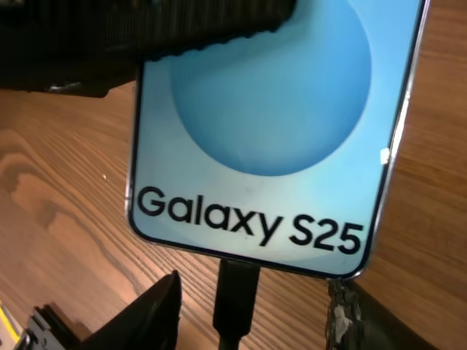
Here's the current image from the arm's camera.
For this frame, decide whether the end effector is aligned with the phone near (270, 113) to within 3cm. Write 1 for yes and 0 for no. 0
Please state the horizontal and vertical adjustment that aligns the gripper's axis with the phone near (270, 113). right: 0.4cm, up: 5.2cm
